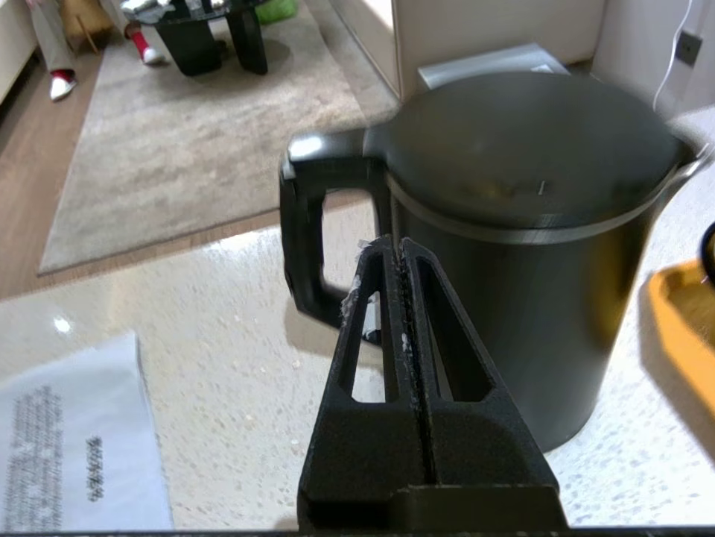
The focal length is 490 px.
[INFO] distant one of the spot at (560,439), the spot at (118,149): The spot at (118,149)
[INFO] more distant: the spot at (45,441) or the spot at (564,155): The spot at (45,441)
[INFO] range to the spot at (342,29): 121.9 inches
[INFO] the spot at (594,243) → the spot at (564,155) length: 1.3 inches
[INFO] the spot at (508,87) camera depth: 8.4 inches
